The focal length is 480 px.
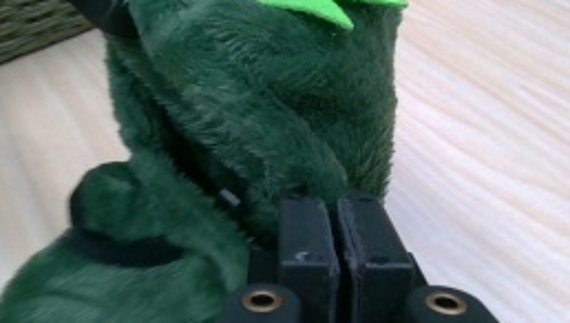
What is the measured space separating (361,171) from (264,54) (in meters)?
0.046

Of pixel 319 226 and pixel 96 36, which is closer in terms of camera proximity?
pixel 319 226

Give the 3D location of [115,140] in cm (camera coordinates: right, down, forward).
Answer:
(-10.2, -1.2, 28.8)

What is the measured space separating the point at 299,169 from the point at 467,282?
0.155 m

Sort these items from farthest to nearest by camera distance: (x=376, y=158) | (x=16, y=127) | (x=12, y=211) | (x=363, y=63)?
1. (x=16, y=127)
2. (x=12, y=211)
3. (x=376, y=158)
4. (x=363, y=63)

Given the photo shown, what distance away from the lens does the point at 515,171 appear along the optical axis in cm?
25.9

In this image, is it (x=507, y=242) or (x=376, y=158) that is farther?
(x=507, y=242)

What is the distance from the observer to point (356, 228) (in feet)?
0.278

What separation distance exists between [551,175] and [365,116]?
0.184 meters

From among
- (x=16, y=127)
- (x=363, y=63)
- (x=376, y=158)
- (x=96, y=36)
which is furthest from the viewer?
(x=96, y=36)

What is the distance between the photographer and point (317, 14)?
99 millimetres

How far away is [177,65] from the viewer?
98 mm

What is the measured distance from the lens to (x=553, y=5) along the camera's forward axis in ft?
1.165

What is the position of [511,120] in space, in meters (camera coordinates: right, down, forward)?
(0.132, -0.024, 0.284)

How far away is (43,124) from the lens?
30.1 centimetres

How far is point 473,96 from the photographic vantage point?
29.8cm

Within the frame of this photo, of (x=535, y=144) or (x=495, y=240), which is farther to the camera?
(x=535, y=144)

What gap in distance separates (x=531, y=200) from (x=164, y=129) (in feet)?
0.656

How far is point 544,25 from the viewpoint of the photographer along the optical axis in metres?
0.341

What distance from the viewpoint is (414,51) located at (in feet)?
1.073

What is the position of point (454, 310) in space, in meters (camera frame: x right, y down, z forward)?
(0.024, 0.021, 0.066)

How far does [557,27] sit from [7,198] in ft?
1.208

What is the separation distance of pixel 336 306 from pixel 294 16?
5.8 cm
